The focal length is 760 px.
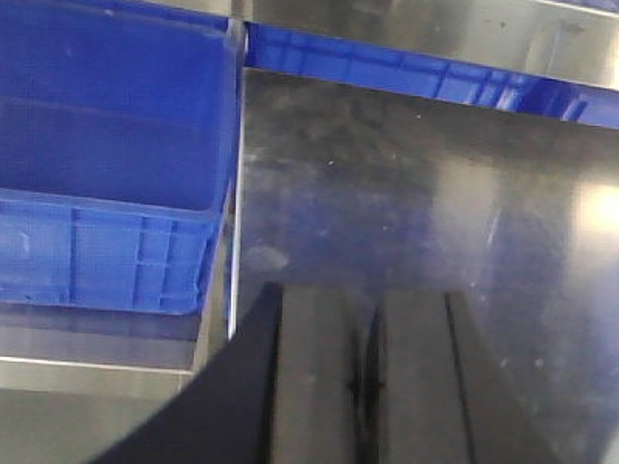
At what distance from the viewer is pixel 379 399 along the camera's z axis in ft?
0.309

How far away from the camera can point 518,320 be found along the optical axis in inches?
16.95

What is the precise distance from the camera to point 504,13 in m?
0.481

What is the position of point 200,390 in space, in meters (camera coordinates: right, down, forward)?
(-0.013, 0.018, 0.092)

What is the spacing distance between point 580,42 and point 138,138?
0.653 meters

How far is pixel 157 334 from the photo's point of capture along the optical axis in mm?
840

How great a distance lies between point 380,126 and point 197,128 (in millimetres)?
573

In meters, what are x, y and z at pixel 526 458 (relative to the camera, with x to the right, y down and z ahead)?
(0.023, 0.024, 0.081)

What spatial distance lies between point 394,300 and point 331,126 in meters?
0.400

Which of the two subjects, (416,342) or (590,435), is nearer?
(416,342)

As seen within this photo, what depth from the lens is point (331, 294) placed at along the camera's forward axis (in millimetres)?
115

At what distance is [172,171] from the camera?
0.987 metres

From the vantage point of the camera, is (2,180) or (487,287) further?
(2,180)

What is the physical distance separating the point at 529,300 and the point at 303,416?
1.226 feet

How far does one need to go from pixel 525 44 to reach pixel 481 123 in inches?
2.67

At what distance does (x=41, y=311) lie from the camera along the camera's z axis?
83.0cm

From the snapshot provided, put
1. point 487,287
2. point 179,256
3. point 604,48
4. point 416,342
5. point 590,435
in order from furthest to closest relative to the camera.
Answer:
point 179,256
point 604,48
point 487,287
point 590,435
point 416,342

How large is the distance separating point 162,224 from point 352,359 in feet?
2.163

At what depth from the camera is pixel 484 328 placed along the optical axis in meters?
0.421

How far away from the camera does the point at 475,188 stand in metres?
0.496

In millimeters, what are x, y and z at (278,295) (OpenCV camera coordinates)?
(-4, 9, 115)

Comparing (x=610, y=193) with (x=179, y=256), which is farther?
(x=179, y=256)

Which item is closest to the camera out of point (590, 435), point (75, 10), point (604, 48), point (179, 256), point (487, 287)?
point (590, 435)
